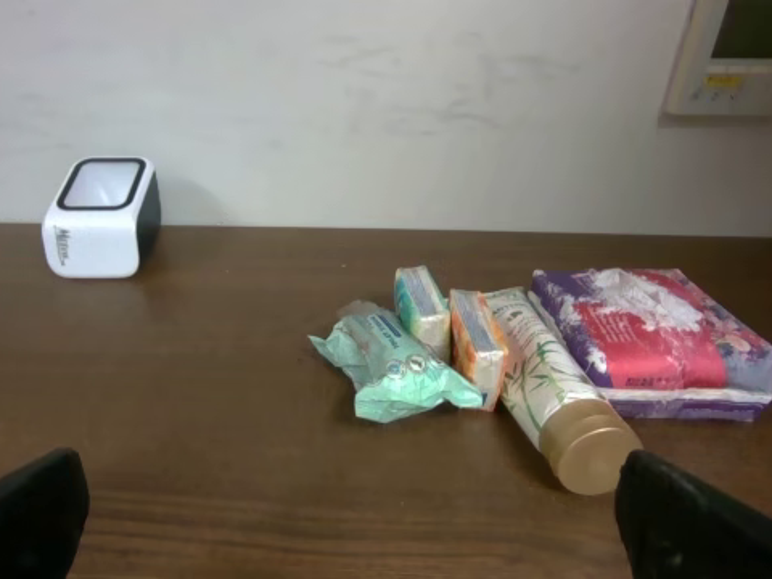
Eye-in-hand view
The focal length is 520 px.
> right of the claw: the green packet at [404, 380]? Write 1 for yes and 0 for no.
1
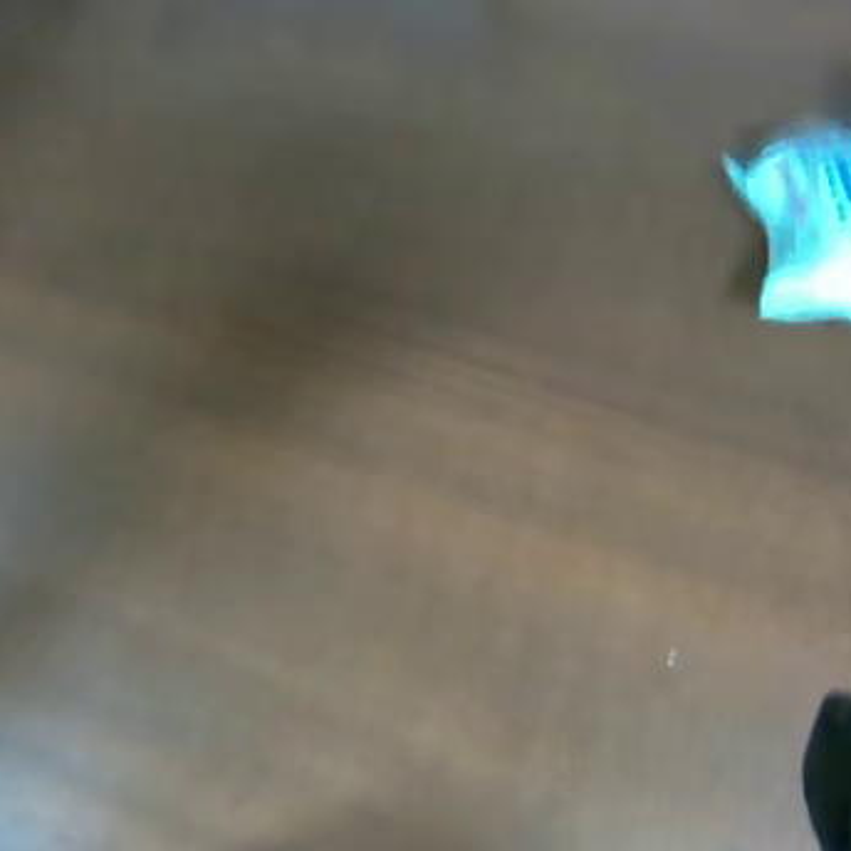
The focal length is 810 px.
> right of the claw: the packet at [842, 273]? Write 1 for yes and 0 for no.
1
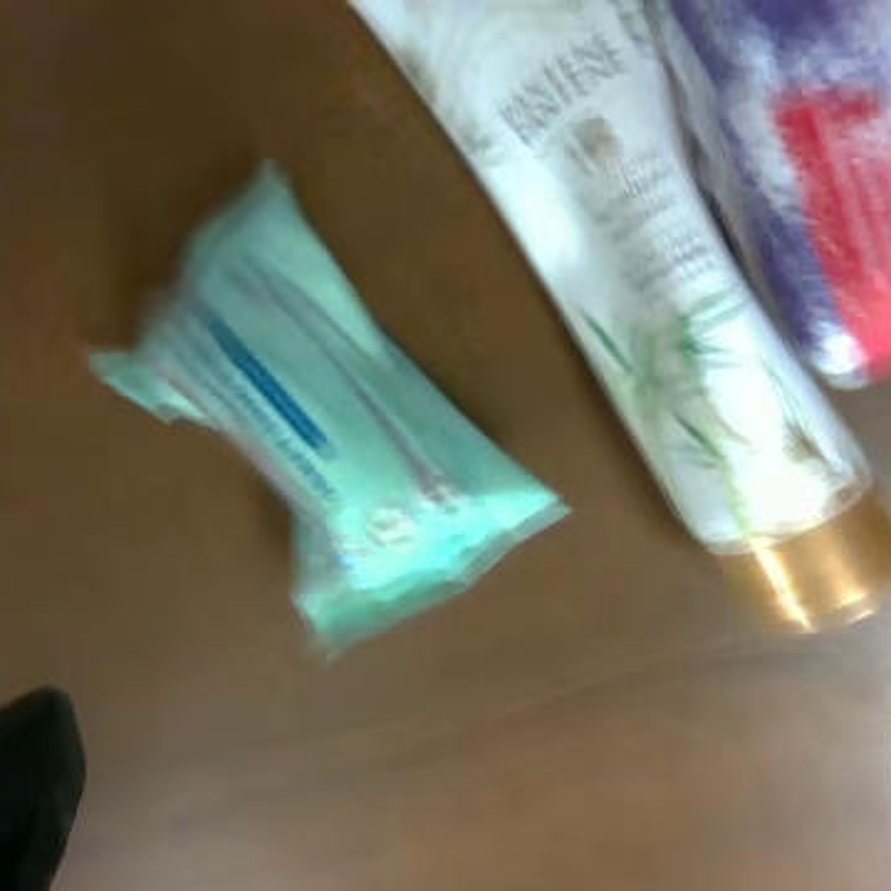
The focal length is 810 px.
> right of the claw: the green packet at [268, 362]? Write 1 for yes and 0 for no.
0
